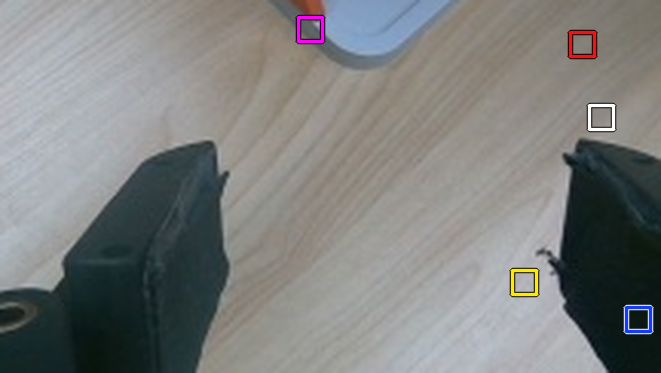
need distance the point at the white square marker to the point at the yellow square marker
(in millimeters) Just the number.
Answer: 90
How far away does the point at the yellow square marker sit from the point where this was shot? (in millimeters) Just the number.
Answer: 273
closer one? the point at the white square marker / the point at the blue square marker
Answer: point at the blue square marker
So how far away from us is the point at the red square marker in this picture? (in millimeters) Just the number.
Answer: 314
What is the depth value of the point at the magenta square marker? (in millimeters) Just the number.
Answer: 285
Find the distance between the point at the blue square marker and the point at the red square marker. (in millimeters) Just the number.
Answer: 256
